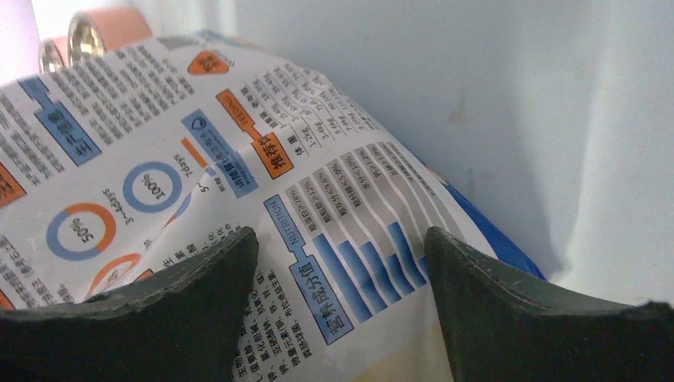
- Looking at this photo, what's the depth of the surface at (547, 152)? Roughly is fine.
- Looks like 183 mm.
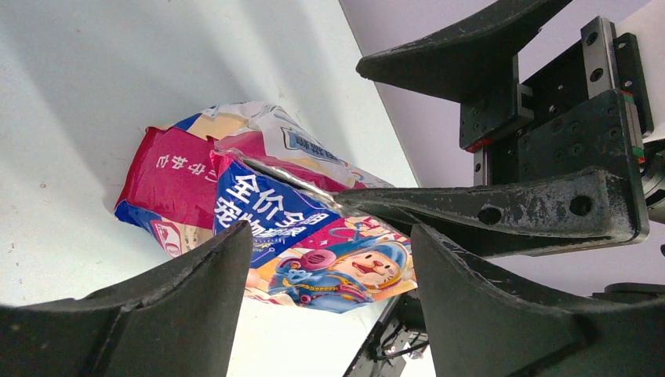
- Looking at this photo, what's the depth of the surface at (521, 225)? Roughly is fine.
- Looks like 135 mm.
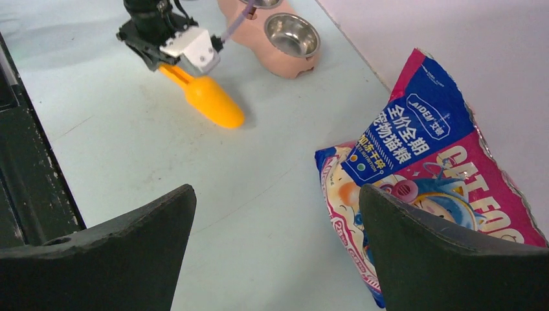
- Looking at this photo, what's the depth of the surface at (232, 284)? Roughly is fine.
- Looks like 425 mm.
